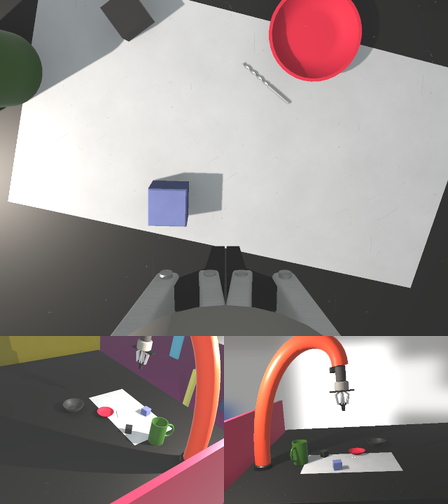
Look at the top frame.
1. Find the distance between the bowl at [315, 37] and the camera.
15.7 inches
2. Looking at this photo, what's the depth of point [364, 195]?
17.1 inches
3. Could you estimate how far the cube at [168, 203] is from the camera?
15.4 inches
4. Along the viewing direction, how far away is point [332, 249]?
17.5 inches
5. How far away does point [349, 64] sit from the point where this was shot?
16.1 inches
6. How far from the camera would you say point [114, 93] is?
16.0 inches
